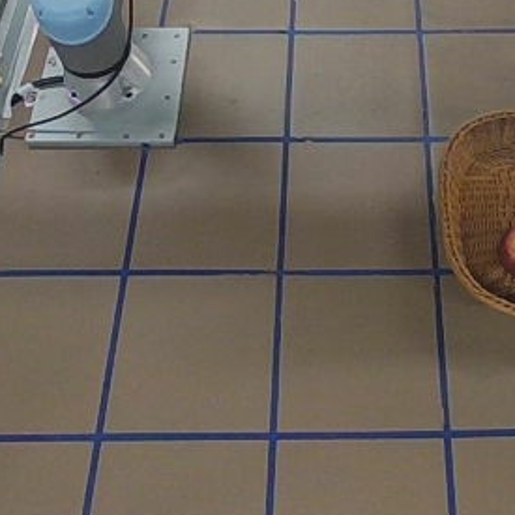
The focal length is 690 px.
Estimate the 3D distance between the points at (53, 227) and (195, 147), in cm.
25.9
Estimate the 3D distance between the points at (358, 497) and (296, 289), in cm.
30.2
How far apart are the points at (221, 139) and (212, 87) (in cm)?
11.4
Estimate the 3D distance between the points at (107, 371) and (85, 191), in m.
0.305
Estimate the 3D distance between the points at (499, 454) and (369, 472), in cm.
17.6
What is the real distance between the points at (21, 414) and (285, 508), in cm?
39.1
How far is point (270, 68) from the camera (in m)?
1.255
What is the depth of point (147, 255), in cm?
108.2
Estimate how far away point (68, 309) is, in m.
1.035
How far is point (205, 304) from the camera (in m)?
1.041
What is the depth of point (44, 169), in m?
1.157
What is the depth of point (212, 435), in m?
0.950
